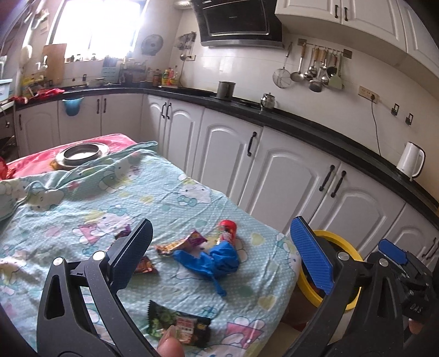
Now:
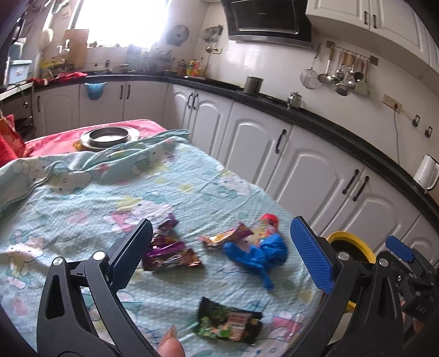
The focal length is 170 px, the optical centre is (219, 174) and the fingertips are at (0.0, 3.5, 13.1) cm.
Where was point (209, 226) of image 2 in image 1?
[166, 235]
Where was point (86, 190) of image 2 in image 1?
[59, 207]
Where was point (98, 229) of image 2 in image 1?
[68, 241]
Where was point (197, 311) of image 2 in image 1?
[147, 313]
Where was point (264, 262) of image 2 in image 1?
[213, 269]
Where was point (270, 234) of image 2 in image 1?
[223, 241]
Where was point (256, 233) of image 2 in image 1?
[211, 239]
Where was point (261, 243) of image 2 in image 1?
[210, 250]
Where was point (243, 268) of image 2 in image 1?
[196, 274]
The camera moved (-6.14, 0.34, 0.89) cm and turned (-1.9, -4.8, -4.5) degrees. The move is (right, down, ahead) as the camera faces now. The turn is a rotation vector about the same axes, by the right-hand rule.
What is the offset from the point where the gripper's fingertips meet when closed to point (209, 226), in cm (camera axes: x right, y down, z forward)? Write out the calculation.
Same point in image 1: (166, 235)
Lens distortion: too large to triangulate
Depth ≈ 27.7 cm
Right of the camera ≈ -1.6 cm
Down from the camera ≈ 8.7 cm
Offset = (right, down, depth) - fingertips = (-1.6, 8.7, 27.7) - (0.0, 3.5, 13.1) = (-1.6, 5.2, 14.6) cm
If I closed now, would that point be between the fingertips? no
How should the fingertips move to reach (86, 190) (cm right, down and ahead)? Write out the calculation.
Same point in image 1: (59, 207)
Lens distortion: too large to triangulate
Depth ≈ 23.9 cm
Right of the camera ≈ -24.5 cm
Down from the camera ≈ 3.0 cm
Offset = (right, down, depth) - fingertips = (-24.5, 3.0, 23.9) - (0.0, 3.5, 13.1) = (-24.5, -0.5, 10.8) cm
If I closed now, would that point be between the fingertips? no
